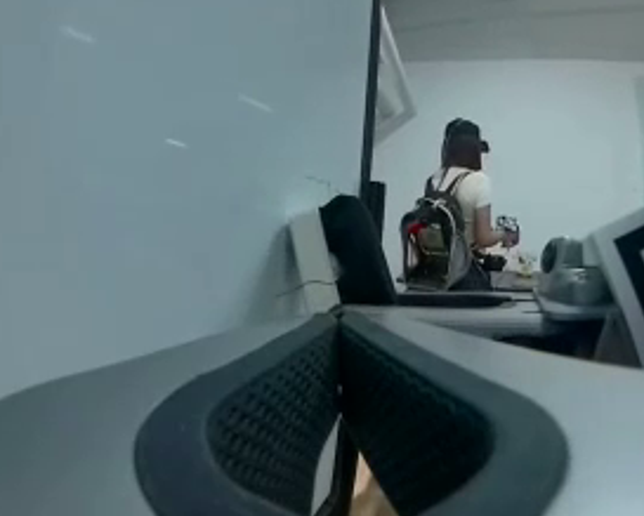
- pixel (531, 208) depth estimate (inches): 106.5
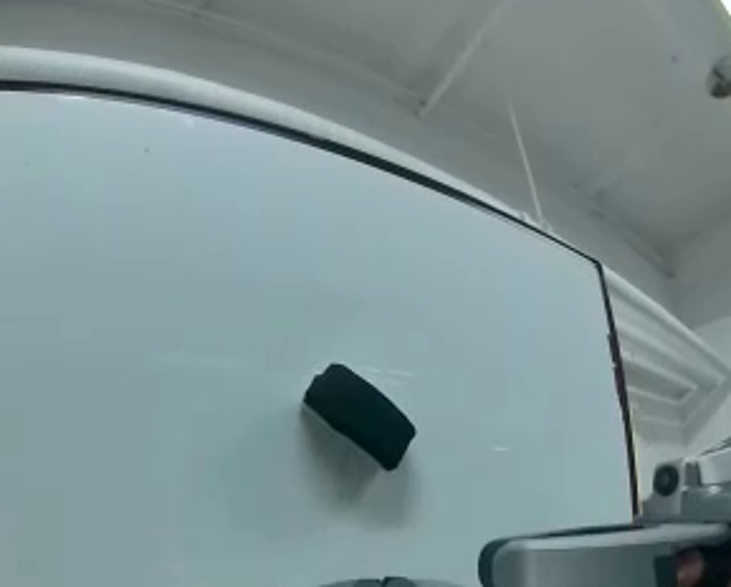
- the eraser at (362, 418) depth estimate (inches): 13.3
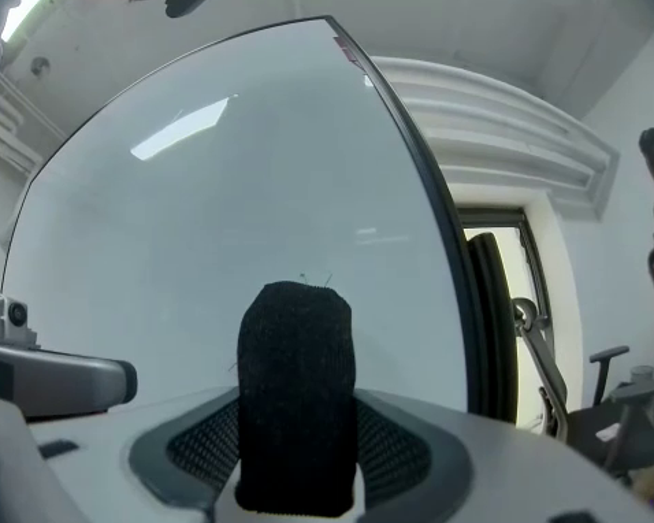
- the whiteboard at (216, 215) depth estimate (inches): 6.8
